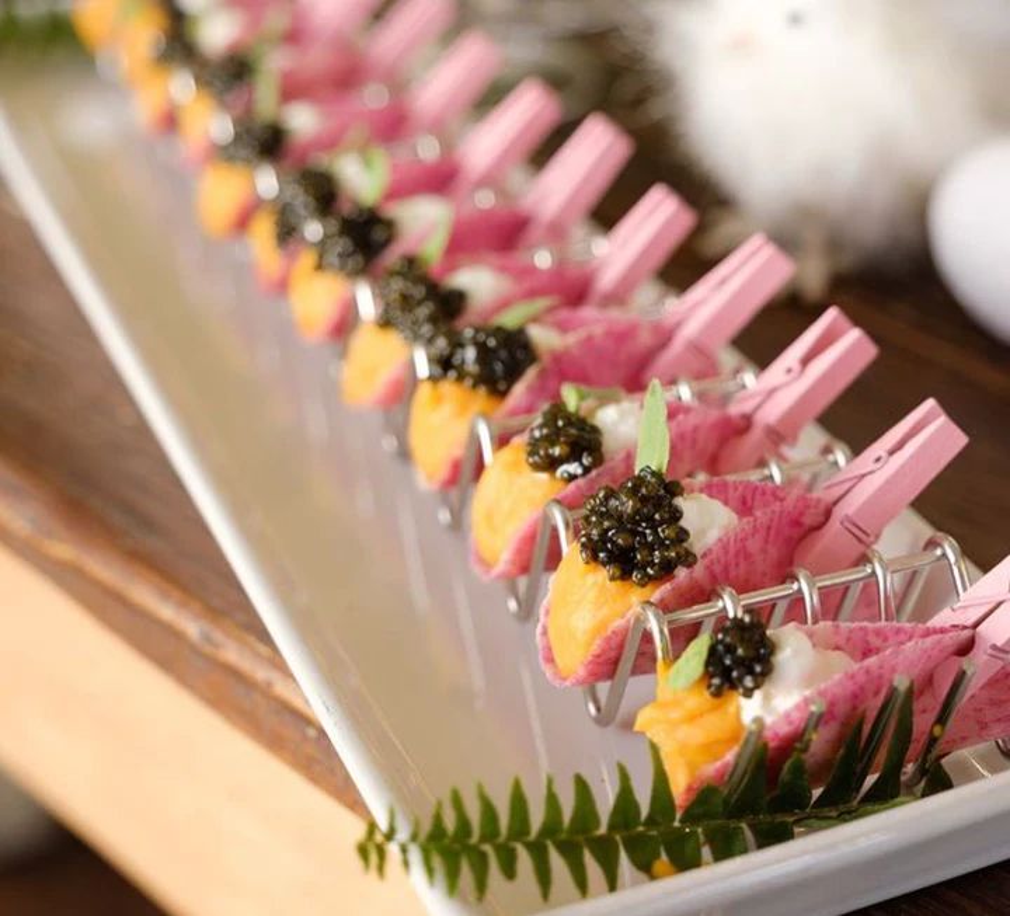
Between the surface at column 601, row 668 and the white cream dollop located at column 793, row 674, the distance is 3.8cm.
The orange puree located at column 690, row 728 lies at roughly 36.9cm from the camera.
Measured point to point, the black caviar located at column 637, row 529 and the green herb leaf located at column 652, row 431 are 1.7cm apart.
